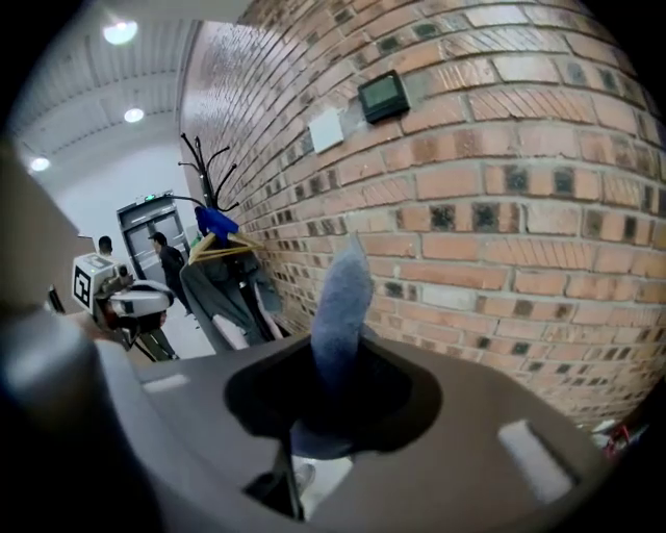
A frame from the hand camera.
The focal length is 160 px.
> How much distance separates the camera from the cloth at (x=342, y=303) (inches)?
around 4 inches
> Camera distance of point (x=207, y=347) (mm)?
around 1643 millimeters
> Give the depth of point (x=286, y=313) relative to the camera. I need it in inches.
around 42 inches
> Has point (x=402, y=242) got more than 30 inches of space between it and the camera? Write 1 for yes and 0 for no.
0
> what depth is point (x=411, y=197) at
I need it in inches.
around 11 inches
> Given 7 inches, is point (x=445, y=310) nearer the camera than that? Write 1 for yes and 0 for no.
0
